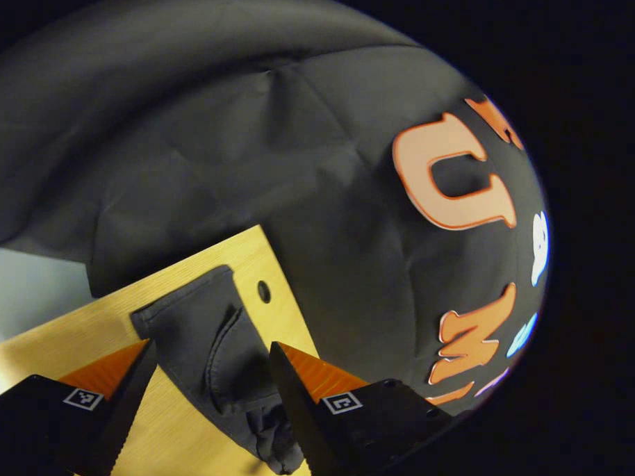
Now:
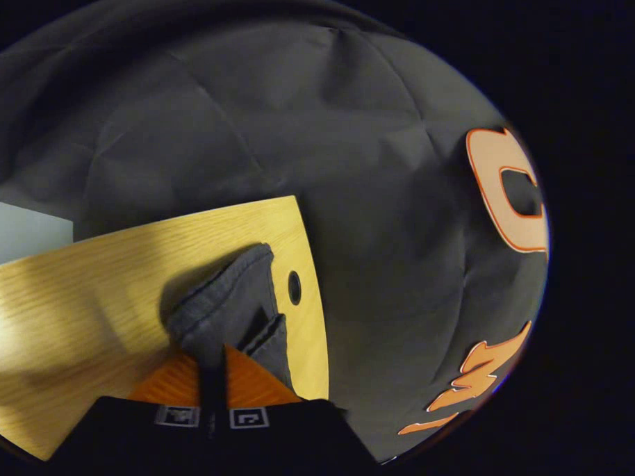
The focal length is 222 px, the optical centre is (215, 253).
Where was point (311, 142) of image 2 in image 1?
[263, 181]
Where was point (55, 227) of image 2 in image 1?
[69, 270]
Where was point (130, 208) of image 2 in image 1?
[135, 248]
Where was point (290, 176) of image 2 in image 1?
[253, 210]
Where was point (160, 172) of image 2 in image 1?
[155, 220]
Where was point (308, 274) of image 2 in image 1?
[278, 281]
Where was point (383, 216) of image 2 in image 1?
[329, 228]
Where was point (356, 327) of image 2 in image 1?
[329, 317]
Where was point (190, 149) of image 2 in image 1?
[174, 200]
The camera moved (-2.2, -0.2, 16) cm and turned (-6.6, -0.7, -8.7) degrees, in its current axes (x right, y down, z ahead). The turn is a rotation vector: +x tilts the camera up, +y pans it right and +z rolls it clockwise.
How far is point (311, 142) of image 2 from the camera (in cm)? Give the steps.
Match in image 1: (263, 181)
Lens distortion: too large to triangulate
Estimated depth: about 36.3 cm
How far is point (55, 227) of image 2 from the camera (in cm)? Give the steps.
Match in image 1: (69, 270)
Lens distortion: too large to triangulate
Estimated depth: about 64.9 cm
